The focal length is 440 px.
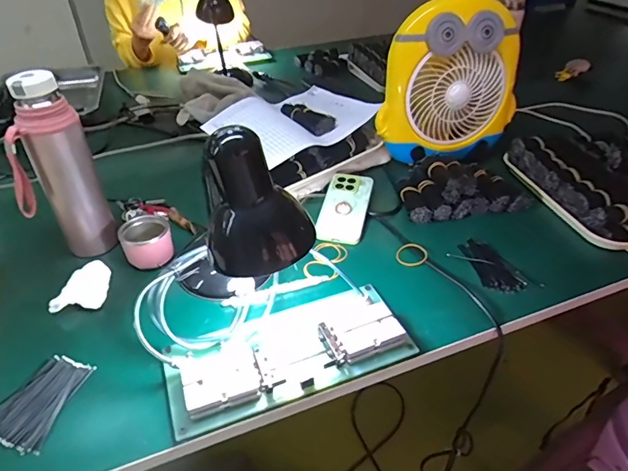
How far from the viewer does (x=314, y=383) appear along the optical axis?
475mm

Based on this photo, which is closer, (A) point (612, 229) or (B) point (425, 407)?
(A) point (612, 229)

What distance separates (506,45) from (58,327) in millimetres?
824

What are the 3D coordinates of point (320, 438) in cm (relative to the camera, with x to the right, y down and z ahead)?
(1.8, 54.2, 117.3)

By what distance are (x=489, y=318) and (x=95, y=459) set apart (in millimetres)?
468

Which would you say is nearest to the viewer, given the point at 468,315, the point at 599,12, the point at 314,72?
the point at 468,315

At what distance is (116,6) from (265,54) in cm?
53.8

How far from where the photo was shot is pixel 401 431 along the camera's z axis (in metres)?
1.199

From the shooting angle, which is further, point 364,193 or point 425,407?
point 425,407

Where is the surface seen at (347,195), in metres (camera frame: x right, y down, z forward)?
(0.057, -0.069, 0.746)

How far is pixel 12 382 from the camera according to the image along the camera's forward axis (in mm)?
491

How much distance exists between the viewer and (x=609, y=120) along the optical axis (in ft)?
3.438

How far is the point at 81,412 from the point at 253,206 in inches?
11.60

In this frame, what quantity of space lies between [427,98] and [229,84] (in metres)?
0.522

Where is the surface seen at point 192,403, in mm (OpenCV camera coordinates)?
(-123, 169, 441)

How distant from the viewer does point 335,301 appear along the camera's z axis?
22.12 inches

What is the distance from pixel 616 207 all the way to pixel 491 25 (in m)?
0.354

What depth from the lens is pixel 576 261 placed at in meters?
0.665

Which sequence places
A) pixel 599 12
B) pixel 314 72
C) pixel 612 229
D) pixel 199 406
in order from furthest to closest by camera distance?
pixel 599 12 > pixel 314 72 > pixel 612 229 > pixel 199 406

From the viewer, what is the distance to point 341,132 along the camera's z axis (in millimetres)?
795

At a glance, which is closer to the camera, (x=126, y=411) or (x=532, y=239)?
(x=126, y=411)

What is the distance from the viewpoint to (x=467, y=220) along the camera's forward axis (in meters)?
0.719

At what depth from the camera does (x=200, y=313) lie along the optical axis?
1.890 ft
